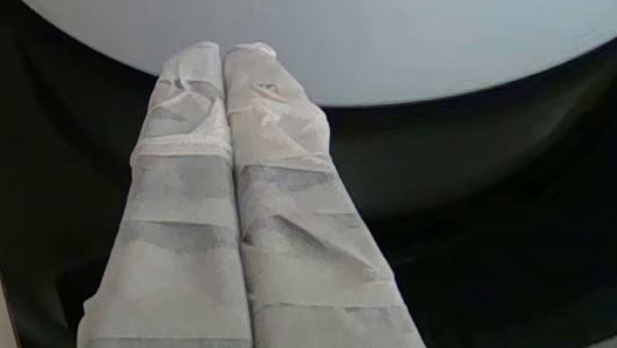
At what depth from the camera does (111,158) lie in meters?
0.252

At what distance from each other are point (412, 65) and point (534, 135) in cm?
6.1

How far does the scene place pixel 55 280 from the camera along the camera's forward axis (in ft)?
0.777

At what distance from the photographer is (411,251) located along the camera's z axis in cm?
24.9

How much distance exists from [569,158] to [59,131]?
16.8cm

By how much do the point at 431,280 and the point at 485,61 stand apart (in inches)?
2.67

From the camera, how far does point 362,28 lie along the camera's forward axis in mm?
205

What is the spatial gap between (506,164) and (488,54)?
4.6cm

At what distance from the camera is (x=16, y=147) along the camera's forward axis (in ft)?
0.825

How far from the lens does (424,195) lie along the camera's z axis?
0.256 meters

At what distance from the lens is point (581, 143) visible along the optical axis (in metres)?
0.266

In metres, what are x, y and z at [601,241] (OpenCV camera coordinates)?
(0.087, 0.020, 0.255)

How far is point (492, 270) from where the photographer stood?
249 mm

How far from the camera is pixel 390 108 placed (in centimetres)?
26.6

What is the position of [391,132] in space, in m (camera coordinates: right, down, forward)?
(0.026, -0.014, 0.263)

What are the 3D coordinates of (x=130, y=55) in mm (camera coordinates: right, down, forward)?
(-58, -39, 242)

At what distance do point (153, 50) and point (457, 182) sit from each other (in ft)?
0.347
